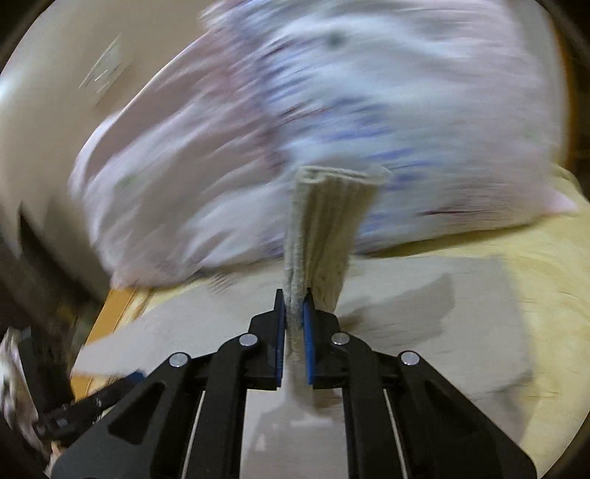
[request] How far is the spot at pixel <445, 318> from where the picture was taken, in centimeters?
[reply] I'd say 17.2 cm.
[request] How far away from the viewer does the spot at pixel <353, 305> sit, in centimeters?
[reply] The spot at pixel <353, 305> sits about 22.4 cm away.
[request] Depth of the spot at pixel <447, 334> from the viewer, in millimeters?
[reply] Close to 161 mm.
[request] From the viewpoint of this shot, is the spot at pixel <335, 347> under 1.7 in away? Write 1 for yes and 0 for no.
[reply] 0
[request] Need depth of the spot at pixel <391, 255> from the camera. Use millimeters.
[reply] Maybe 243 mm.
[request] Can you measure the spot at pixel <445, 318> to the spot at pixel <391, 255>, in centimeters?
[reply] My estimate is 9.6 cm.
